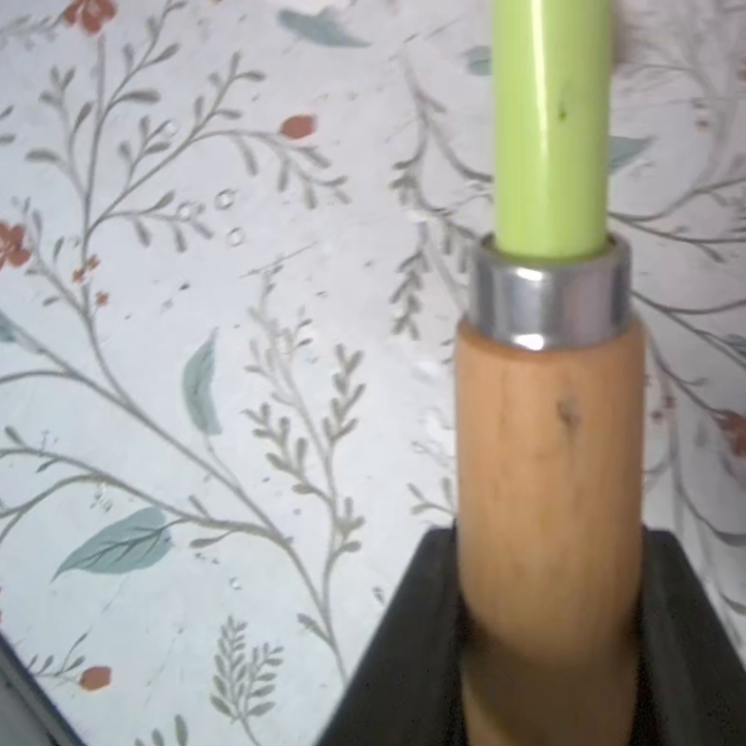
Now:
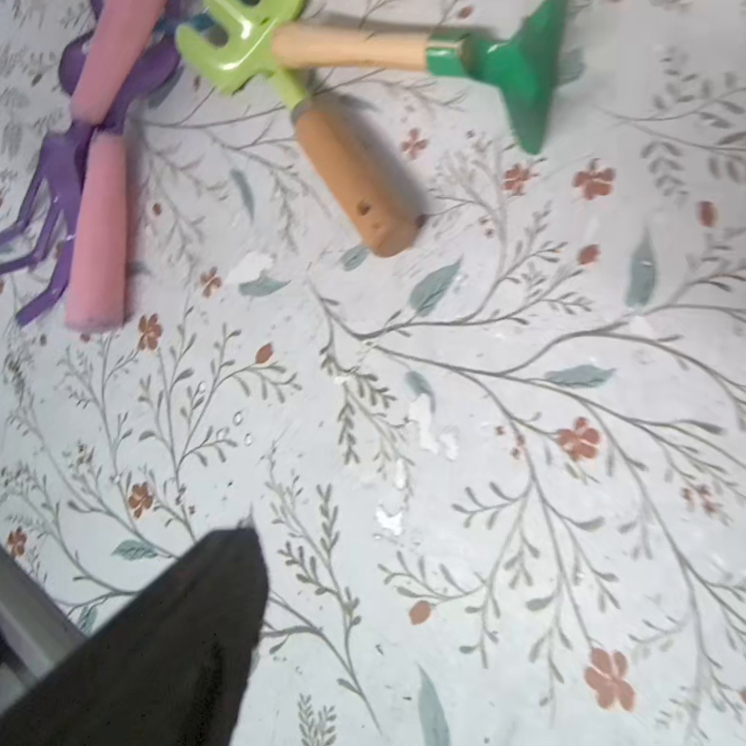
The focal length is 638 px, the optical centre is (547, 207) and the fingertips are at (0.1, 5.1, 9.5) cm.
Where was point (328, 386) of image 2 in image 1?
[395, 217]
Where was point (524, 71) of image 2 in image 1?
out of view
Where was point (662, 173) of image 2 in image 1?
out of view
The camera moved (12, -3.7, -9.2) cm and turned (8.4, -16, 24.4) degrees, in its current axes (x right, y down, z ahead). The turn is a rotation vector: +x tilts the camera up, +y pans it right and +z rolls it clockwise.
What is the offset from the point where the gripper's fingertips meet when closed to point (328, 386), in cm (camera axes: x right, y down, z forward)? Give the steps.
In image 1: (395, 217)
Lens distortion: small
Corrected for the turn = (395, 217) rotated by (-8.4, 16, -24.4) degrees = (607, 332)
Shift in x = 607 - 328 = 279 px
Pixels from centre = 607 - 547 = 60 px
Depth = (focal length × move right - pixels from centre × move ahead) / shift = (638 × 12 - 60 × (-9.2)) / 279 = (7656 - (-552)) / 279 = 8208 / 279 = 29.4 cm
Right of the camera ≈ -10.1 cm
Down from the camera ≈ 7.7 cm
Offset = (right, down, depth) - fingertips = (-10.1, 7.7, 29.4) - (0.1, 5.1, 9.5) = (-10.2, 2.6, 19.9) cm
If I closed now, would that point be between the fingertips? no
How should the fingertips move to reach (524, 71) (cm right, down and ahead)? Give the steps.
In image 1: out of view, so can't triangulate
Depth by eye ≈ 27.3 cm
Right of the camera ≈ -1.0 cm
Down from the camera ≈ -5.4 cm
Offset = (right, down, depth) - fingertips = (-1.0, -5.4, 27.3) - (0.1, 5.1, 9.5) = (-1.1, -10.5, 17.8) cm
If I closed now, would that point be between the fingertips? no
